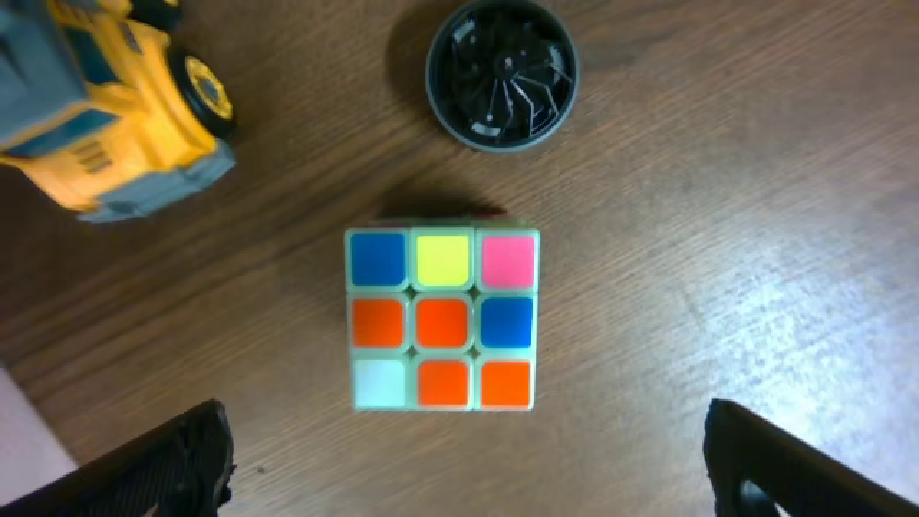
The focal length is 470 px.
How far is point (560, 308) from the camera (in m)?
0.19
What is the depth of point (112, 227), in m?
0.19
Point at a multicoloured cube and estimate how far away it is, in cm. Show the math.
Pixel: (441, 279)
Edges: (348, 315), (537, 315)
Size in pixels = 537 − 348 = 189 px
True size ≈ 5.5 cm
Depth = focal length × true size / size in pixels = 470 × 5.5 / 189 = 13.7 cm
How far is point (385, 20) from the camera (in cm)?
17.7
